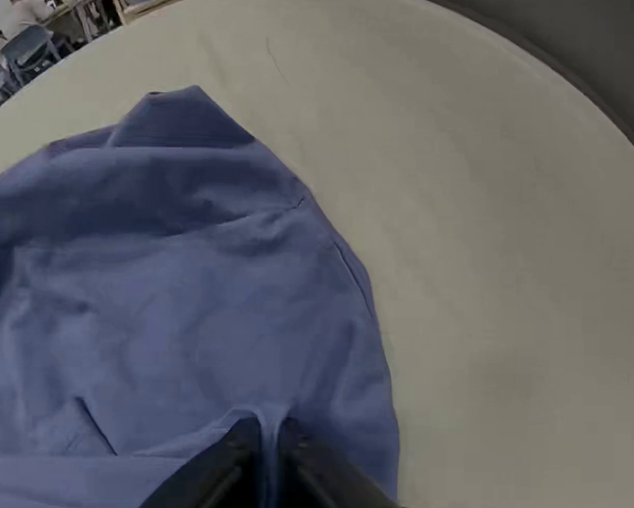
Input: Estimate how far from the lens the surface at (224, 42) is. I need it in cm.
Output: 30.2 cm
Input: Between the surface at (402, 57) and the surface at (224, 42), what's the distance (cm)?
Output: 20.9 cm
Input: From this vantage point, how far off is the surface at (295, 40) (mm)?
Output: 289 mm
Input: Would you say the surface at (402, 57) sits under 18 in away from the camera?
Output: yes
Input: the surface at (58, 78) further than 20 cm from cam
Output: yes
